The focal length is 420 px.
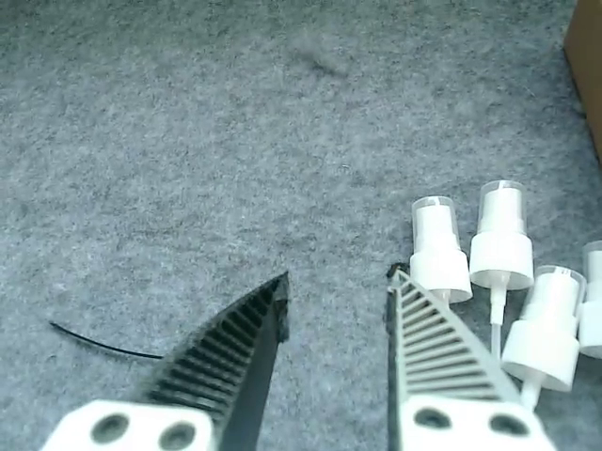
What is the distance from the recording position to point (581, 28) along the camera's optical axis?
0.190 meters

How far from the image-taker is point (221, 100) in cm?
24.2

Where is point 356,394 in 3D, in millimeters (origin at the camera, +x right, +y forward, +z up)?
(22, 168, -67)

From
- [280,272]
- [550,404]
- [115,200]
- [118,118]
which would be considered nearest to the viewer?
[550,404]

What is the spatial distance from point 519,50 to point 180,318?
21.6cm

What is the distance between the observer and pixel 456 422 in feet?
0.237

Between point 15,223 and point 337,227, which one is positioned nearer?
point 337,227

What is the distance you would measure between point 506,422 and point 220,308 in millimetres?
139

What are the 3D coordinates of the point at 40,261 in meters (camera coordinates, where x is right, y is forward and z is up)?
(-0.134, 0.220, -0.019)

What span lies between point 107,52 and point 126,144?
0.260 feet

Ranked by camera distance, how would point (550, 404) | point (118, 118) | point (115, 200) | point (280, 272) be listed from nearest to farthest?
point (550, 404), point (280, 272), point (115, 200), point (118, 118)

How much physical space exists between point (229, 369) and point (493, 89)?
0.191 m

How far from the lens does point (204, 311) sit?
19.3 centimetres

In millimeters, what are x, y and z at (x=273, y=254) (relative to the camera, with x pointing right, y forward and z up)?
(-13, 198, -14)

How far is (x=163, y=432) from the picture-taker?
71 millimetres

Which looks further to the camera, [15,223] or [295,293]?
[15,223]

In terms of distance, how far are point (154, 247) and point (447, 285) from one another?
0.452ft

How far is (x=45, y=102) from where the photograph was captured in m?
0.268

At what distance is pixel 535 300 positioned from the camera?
0.518 feet

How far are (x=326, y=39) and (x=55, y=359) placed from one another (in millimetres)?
218

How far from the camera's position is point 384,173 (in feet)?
0.671

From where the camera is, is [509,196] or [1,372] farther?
[1,372]

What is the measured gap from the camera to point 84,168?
0.787 feet
